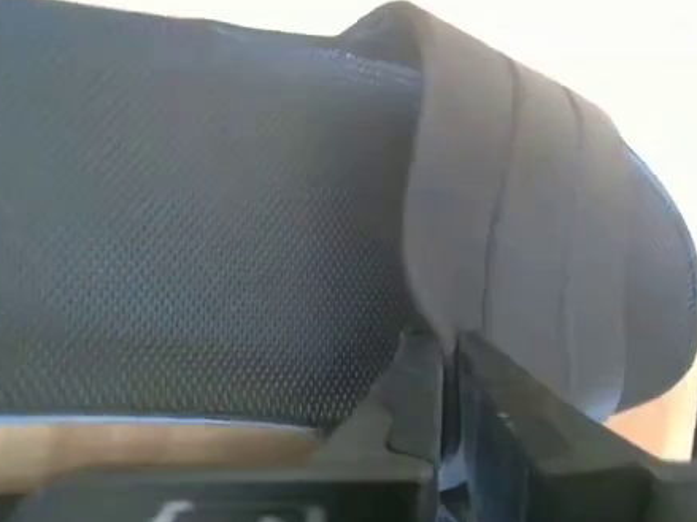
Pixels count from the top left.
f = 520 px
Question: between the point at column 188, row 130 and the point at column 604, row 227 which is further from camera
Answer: The point at column 604, row 227 is more distant.

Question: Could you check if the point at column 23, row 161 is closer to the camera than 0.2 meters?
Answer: yes

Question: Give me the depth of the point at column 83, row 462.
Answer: Somewhere near 0.111 meters.

